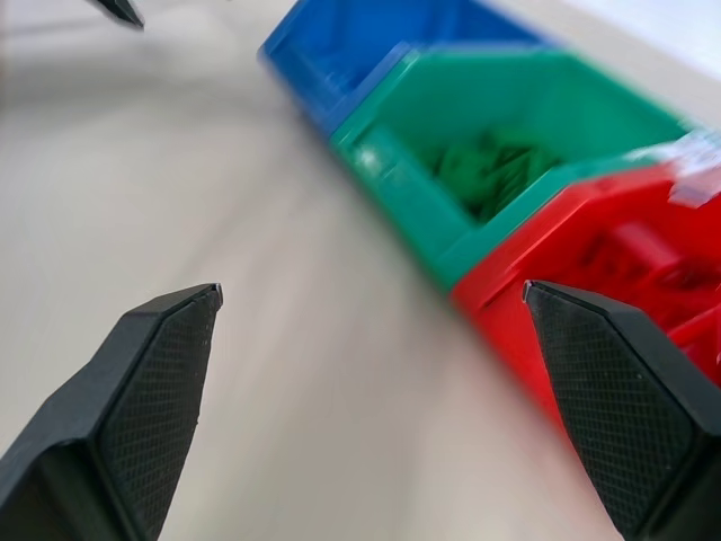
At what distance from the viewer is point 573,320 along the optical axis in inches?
3.27

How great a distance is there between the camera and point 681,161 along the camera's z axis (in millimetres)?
221

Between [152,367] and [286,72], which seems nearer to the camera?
[152,367]

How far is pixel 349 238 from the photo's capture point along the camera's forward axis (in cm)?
26.2

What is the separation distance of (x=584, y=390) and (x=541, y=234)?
0.377 feet

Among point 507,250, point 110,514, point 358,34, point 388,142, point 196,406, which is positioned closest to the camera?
point 110,514

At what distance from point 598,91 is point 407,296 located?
0.188 metres

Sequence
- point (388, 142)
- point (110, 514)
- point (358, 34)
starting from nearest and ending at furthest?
point (110, 514), point (388, 142), point (358, 34)

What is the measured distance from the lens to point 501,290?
0.619 feet

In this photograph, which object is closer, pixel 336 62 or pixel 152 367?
pixel 152 367

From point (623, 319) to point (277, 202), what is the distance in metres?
0.230

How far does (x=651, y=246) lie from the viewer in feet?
0.625

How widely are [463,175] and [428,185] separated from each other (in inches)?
2.74

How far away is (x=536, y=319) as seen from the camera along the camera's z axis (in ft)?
0.328

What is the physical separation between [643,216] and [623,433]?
181 mm

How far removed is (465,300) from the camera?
198mm

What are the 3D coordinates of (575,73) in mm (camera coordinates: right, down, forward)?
(146, -130, 293)

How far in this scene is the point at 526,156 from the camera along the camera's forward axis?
28.8 centimetres

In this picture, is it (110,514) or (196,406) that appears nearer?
(110,514)

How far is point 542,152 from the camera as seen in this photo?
29.7 cm

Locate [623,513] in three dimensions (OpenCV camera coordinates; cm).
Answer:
(4.2, 3.8, 6.8)

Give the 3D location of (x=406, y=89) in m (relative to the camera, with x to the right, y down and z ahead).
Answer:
(0.028, -0.099, 0.245)

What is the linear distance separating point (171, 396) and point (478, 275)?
146 mm
